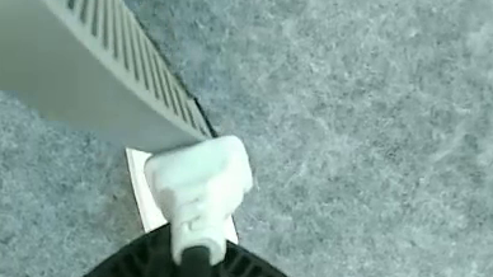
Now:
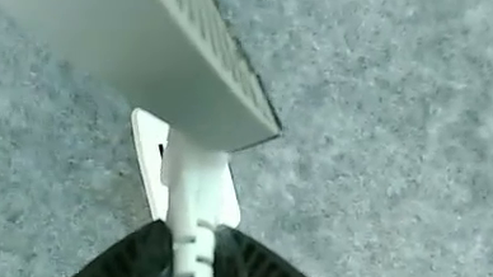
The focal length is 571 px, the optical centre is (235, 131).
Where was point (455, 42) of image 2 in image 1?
[456, 65]
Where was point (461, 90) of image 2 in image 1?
[460, 114]
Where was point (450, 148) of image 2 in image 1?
[446, 173]
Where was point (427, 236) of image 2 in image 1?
[422, 262]
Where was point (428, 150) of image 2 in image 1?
[424, 175]
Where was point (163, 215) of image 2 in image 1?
hidden
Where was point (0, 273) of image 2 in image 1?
out of view
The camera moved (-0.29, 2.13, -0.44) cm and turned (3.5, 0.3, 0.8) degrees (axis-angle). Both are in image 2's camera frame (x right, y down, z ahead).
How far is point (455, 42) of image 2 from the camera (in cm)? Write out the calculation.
Same point in image 1: (456, 65)
Lens distortion: small
With the camera's turn undone = (456, 65) rotated by (-3.5, -0.3, -0.8) degrees = (451, 97)
Shift in y = 97 − 42 = 55 px
Pixels from centre = 97 − 131 = -34 px
Depth = (focal length × move down − pixels from centre × move ahead) / shift = (571 × 2.13 − (-34) × (-0.44)) / 55 = (1216.23 − 14.96) / 55 = 1201.27 / 55 = 21.8 cm
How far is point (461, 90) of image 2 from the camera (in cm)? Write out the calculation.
Same point in image 1: (460, 114)
Lens distortion: small
With the camera's turn undone = (460, 114) rotated by (-3.5, -0.3, -0.8) degrees = (457, 146)
Shift in y = 146 − 90 = 56 px
Pixels from centre = 146 − 131 = 15 px
Depth = (focal length × move down − pixels from centre × move ahead) / shift = (571 × 2.13 − 15 × (-0.44)) / 56 = (1216.23 − (-6.6)) / 56 = 1222.83 / 56 = 21.8 cm
